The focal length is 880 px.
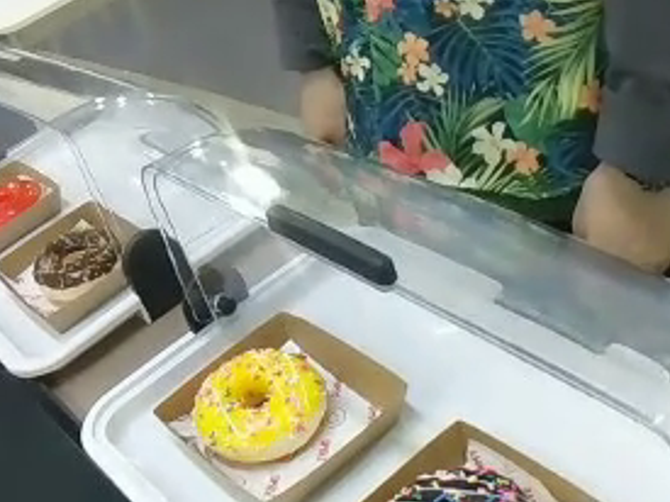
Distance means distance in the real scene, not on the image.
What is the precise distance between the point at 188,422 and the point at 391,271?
0.272 meters

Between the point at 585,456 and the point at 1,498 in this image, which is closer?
the point at 585,456

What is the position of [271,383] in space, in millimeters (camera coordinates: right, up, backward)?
(-44, -92, -606)

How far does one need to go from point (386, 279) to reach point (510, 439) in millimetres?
199

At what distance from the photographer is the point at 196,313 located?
26.49 inches

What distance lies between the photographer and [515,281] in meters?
0.407

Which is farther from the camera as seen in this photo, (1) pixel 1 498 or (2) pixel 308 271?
(2) pixel 308 271

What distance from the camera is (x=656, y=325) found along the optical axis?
0.367 m

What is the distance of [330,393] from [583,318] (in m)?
0.270

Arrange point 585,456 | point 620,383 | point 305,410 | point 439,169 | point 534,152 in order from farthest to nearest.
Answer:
1. point 439,169
2. point 534,152
3. point 305,410
4. point 585,456
5. point 620,383

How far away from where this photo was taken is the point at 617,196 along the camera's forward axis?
61.7 cm

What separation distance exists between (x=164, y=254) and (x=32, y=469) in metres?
0.213

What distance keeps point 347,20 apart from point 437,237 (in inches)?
13.79

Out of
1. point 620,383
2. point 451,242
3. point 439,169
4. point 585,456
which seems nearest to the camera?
point 620,383

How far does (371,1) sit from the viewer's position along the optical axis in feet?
2.288

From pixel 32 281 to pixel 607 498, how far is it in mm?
594

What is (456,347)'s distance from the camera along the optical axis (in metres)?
0.635

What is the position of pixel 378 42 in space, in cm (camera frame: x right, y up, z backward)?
(3.7, 17.4, -71.8)

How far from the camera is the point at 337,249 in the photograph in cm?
43.7

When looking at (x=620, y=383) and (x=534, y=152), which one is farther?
(x=534, y=152)

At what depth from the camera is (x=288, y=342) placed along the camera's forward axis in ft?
2.177

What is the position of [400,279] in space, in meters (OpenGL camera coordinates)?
(0.031, -0.013, -0.419)

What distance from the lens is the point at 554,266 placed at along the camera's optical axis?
0.416 m
